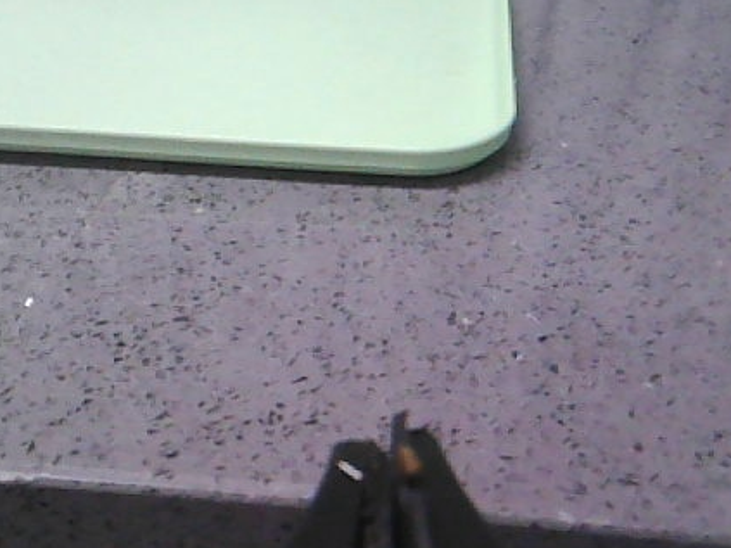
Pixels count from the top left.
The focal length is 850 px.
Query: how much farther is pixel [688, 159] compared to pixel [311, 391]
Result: around 9.1 centimeters
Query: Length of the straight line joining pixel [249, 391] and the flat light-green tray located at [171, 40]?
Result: around 21.5 centimeters
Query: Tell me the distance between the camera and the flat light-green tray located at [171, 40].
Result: around 36.3 centimeters
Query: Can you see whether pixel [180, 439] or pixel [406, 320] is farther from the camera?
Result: pixel [406, 320]
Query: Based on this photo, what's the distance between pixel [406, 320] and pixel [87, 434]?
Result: around 8.2 centimeters
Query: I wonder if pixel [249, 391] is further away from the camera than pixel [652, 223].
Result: nope
